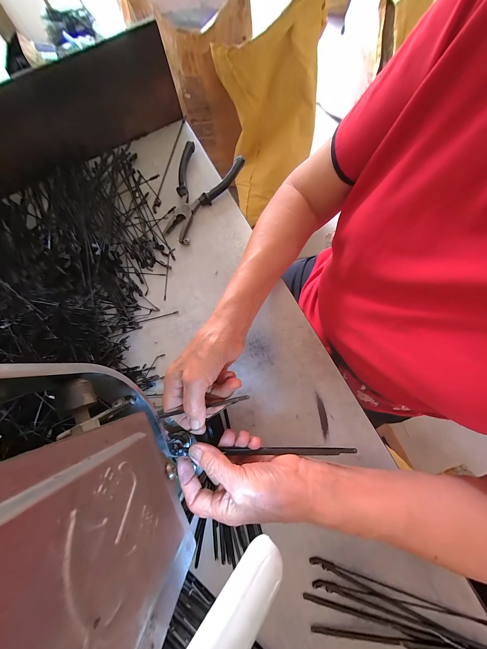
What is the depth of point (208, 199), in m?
0.338
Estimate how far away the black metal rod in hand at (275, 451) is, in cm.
21.8
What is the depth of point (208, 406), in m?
0.225
